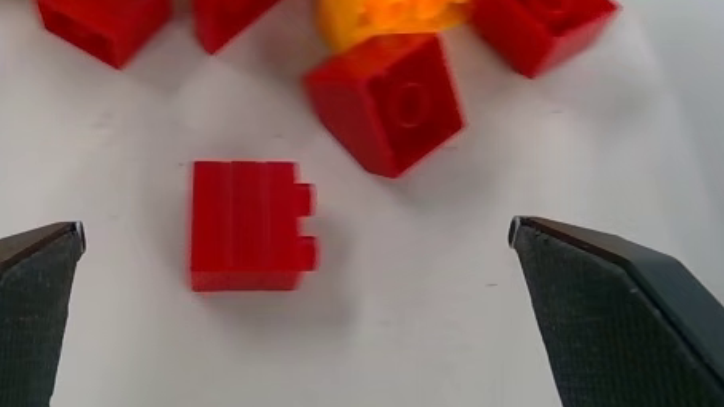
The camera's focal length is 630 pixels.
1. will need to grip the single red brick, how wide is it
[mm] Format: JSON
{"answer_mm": 27}
